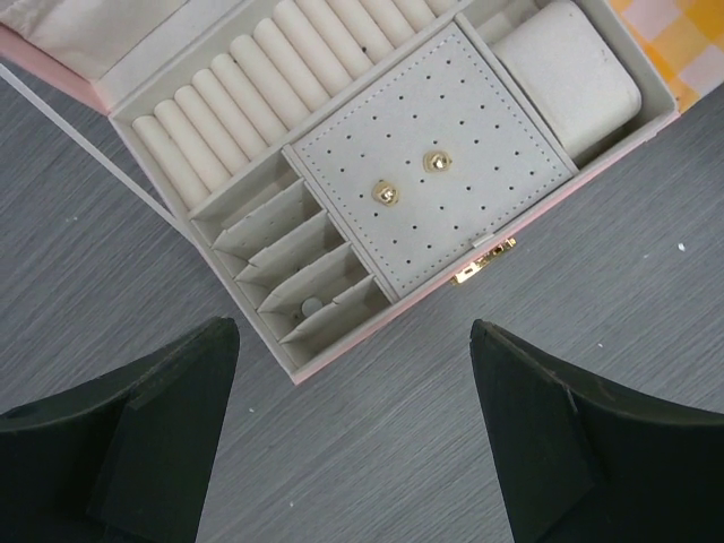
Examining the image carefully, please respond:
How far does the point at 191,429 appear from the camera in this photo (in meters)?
0.108

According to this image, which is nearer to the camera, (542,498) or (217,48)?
(542,498)

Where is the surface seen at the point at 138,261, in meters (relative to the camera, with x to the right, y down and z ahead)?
(-0.160, -0.009, 0.314)

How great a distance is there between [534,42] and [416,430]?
24.1 centimetres

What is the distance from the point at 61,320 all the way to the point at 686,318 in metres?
0.431

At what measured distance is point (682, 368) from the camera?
0.936ft

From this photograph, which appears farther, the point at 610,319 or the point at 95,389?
the point at 610,319

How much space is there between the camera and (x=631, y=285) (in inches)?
11.26

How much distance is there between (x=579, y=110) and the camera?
211 mm

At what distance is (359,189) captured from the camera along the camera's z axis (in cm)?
22.1

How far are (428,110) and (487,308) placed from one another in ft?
0.452

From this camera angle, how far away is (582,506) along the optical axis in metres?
0.076

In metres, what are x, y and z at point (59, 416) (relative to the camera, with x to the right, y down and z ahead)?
(-0.046, 0.022, 0.067)

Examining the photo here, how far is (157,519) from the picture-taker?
90 millimetres

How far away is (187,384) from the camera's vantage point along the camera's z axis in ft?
0.345

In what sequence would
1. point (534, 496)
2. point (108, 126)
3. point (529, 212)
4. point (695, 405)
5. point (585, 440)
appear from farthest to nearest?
point (108, 126) → point (695, 405) → point (529, 212) → point (534, 496) → point (585, 440)

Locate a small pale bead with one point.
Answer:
[308,306]

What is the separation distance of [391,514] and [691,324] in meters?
0.236
